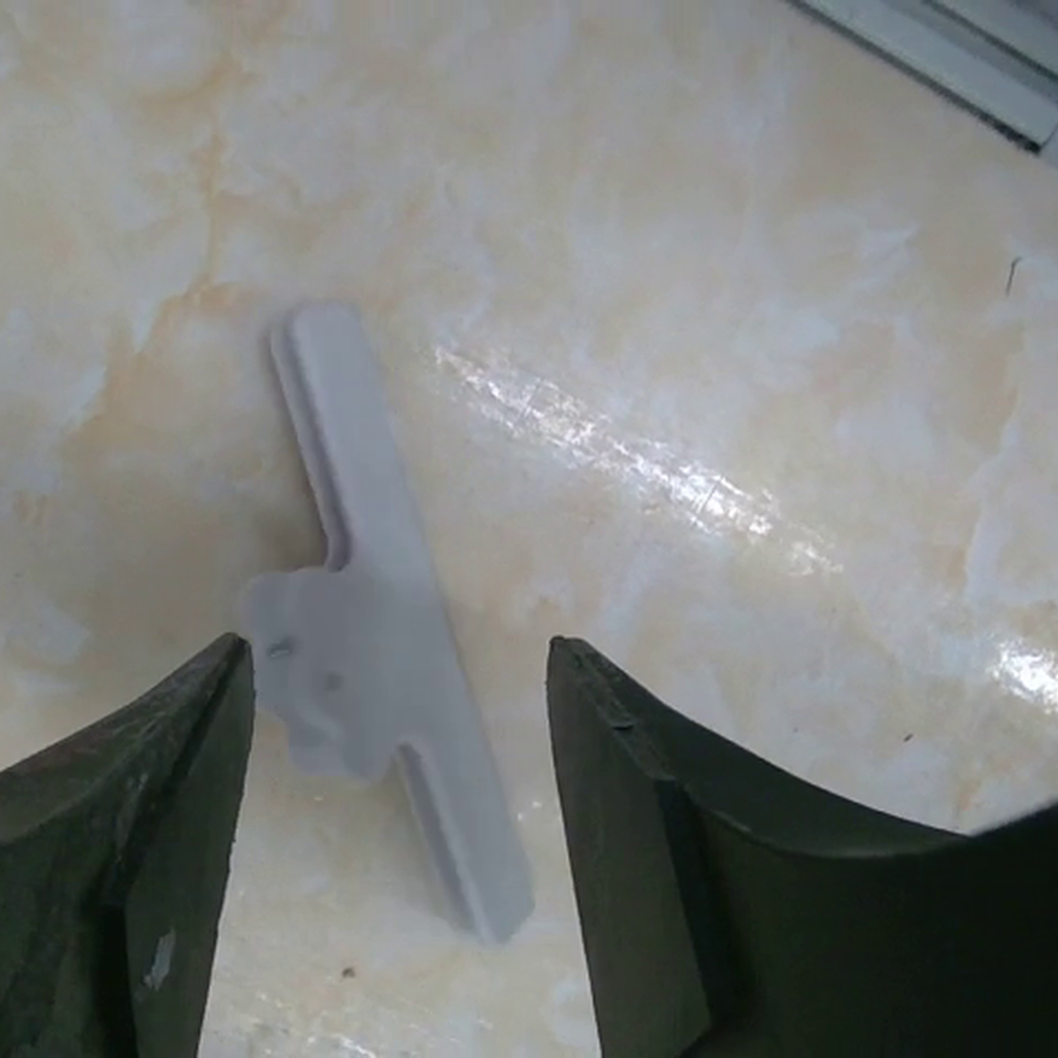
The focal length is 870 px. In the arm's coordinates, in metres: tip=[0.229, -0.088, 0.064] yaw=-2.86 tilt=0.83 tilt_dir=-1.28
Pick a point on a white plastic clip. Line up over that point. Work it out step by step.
White plastic clip: at (364, 508)
Spot straight below the gripper: (414, 614)
Offset right in the picture: about -0.011 m
Offset up in the picture: about 0.025 m
Picture right, in the arm's axes = (cos(yaw), sin(yaw)) = (cos(-2.86), sin(-2.86)) = (-0.961, -0.278)
Picture up, in the arm's axes = (-sin(yaw), cos(yaw)) = (0.278, -0.961)
Move = offset right * picture right + offset up * picture up = -0.011 * (-0.961, -0.278) + 0.025 * (0.278, -0.961) = (0.018, -0.021) m
Target = tip + move = (0.229, -0.088) + (0.018, -0.021) = (0.247, -0.109) m
Length of the move = sqrt(0.018^2 + (-0.021)^2) = 0.028 m
Lined up to begin with (within 0.02 m)? 0.028 >= 0.02, so no
